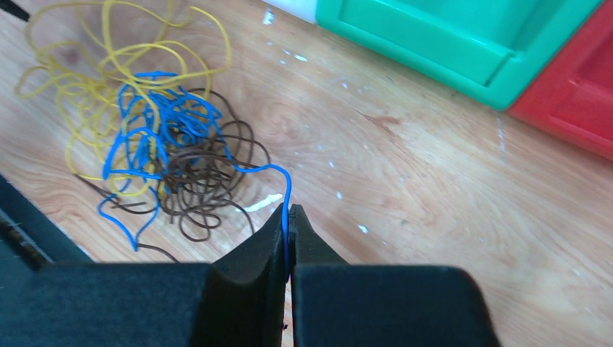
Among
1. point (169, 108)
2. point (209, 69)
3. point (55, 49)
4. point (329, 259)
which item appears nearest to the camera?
point (329, 259)

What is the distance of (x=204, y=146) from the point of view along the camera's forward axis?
0.711 ft

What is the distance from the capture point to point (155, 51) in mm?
245

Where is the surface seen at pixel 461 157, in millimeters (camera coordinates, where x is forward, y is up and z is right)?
(192, 9, 98)

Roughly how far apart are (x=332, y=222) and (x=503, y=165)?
110 millimetres

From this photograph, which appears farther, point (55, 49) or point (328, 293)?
point (55, 49)

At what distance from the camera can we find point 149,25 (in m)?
0.249

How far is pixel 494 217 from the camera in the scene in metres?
0.185

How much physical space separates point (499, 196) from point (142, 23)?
0.291 m

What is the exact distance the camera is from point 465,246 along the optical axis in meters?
0.186

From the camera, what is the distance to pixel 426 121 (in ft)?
0.653

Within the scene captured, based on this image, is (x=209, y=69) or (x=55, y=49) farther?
(x=55, y=49)

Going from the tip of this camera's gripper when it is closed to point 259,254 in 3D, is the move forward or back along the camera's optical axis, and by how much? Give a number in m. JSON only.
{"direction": "back", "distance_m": 0.064}

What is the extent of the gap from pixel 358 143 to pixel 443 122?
5.5cm

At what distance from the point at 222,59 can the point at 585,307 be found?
0.907 feet

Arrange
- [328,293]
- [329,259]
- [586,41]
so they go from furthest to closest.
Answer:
[586,41], [329,259], [328,293]

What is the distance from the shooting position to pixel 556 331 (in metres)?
0.172

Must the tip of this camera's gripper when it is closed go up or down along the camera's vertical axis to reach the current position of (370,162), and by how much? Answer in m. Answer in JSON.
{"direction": "up", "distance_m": 0.026}

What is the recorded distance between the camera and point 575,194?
17.8 cm

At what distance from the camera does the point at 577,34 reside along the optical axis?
0.131m

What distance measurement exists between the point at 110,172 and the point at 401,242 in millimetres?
208

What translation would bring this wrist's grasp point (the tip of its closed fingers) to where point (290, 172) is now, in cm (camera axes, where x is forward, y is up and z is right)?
(6.3, 1.9, -0.3)

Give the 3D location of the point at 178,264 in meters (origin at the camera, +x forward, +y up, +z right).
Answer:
(0.034, -0.010, -0.014)

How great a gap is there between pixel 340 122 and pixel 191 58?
127mm

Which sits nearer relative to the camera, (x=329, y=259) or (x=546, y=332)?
(x=329, y=259)

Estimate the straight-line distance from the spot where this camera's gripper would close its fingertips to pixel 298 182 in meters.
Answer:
0.063

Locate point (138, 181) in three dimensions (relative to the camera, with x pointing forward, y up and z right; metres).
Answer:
(0.234, -0.007, -0.125)
